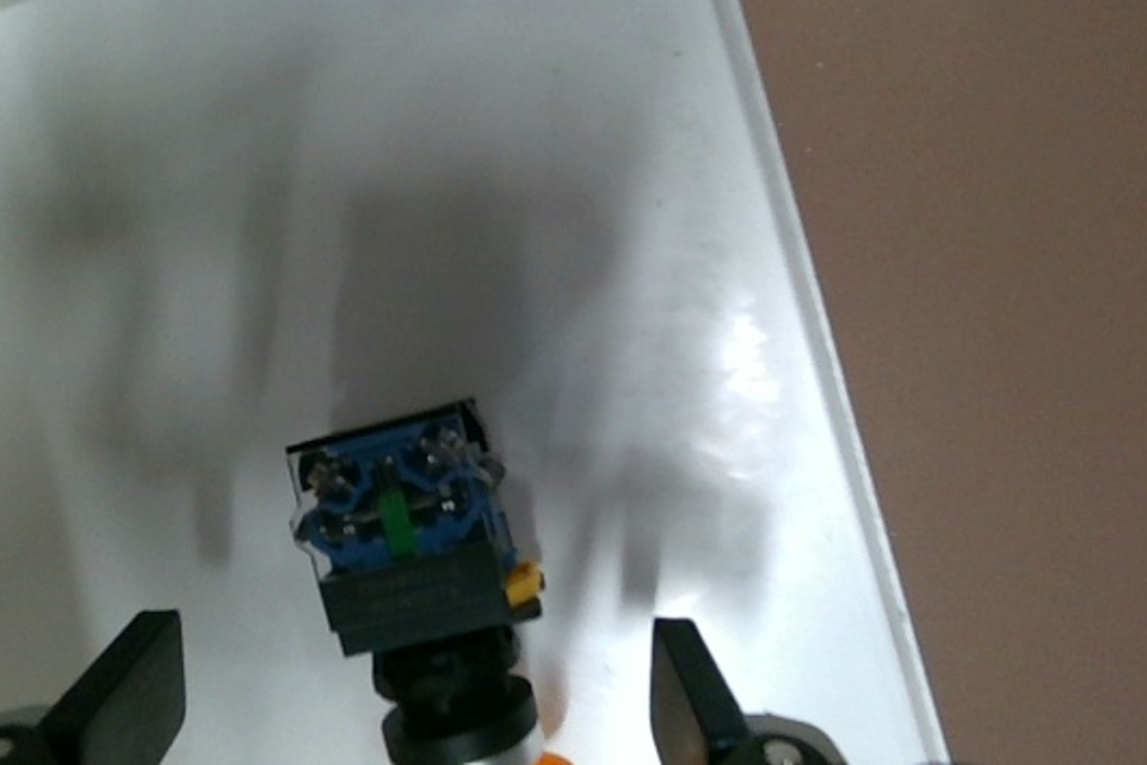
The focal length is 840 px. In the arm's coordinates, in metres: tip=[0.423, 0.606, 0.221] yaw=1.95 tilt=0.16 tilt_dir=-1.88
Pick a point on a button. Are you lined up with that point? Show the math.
Button: pixel (426, 649)
Spot straight below the gripper: (425, 640)
Error right in the image ≈ 0.002 m
Error up in the image ≈ 0.001 m
Image right, in the arm's axes = (cos(yaw), sin(yaw)) = (cos(1.95), sin(1.95)) = (-0.370, 0.929)
Image up, in the arm's axes = (-sin(yaw), cos(yaw)) = (-0.929, -0.370)
Move = error right × image right + error up × image up = 0.002 × (-0.370, 0.929) + 0.001 × (-0.929, -0.370) = (-0.002, 0.001) m
New position = tip + move = (0.423, 0.606) + (-0.002, 0.001) = (0.421, 0.607) m
Length of the move = √((-0.002)² + 0.001²) = 0.002 m
Lined up (within 0.02 m)? 0.002 < 0.02, so yes
